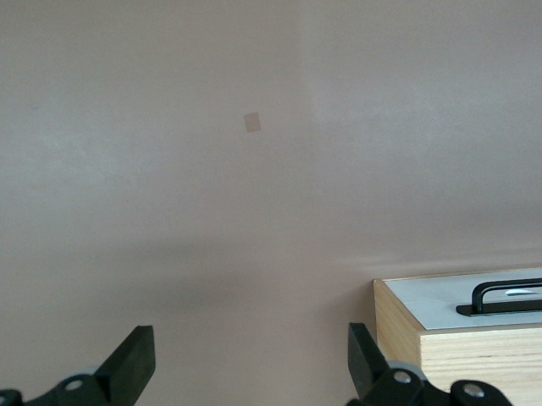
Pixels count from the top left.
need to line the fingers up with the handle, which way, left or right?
Right
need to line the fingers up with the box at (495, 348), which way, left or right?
Right
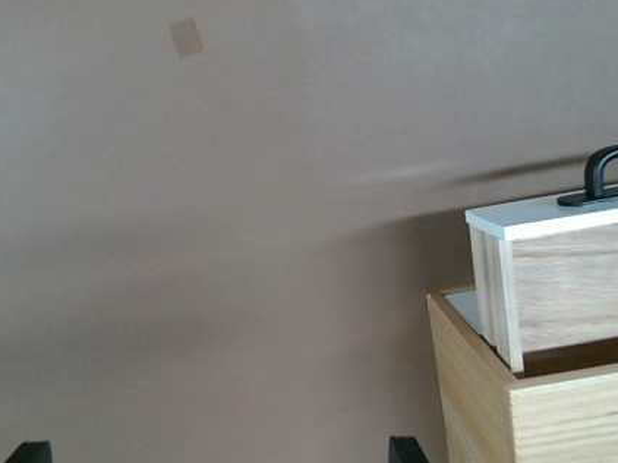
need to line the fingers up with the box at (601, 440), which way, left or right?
Right
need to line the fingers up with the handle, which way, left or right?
Right
